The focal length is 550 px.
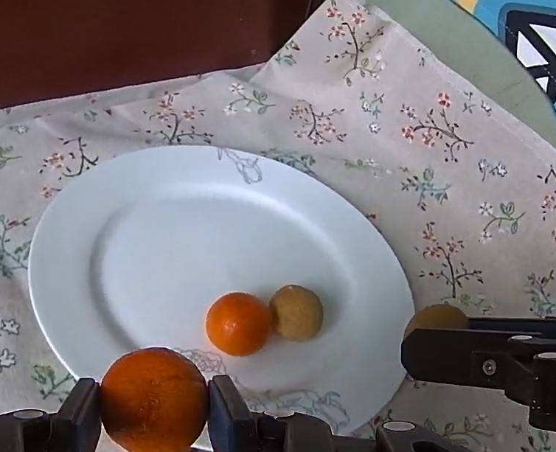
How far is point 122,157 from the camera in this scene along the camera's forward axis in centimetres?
32.0

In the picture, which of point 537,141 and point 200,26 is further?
point 200,26

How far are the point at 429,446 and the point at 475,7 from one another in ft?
1.144

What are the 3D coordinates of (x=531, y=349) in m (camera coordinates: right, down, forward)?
(0.078, 0.035, 0.152)

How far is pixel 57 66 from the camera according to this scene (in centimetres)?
33.7

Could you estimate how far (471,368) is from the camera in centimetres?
17.1

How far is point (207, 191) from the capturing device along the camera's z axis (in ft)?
1.091

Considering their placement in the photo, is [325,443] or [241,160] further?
[241,160]

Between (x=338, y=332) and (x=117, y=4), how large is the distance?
0.248 m

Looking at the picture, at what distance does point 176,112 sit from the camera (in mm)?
399

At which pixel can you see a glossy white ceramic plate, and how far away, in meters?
[158, 206], 0.312 meters

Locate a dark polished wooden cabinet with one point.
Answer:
(10,29)

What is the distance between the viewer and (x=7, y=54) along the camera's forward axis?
0.996 ft

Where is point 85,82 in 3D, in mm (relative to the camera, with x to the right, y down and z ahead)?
(-131, -103, 360)

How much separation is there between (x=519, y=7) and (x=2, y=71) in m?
0.348

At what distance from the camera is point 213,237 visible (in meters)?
0.309

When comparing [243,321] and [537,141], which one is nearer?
[243,321]

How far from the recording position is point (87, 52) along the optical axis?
34.5cm

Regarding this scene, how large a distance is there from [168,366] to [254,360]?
0.118 metres
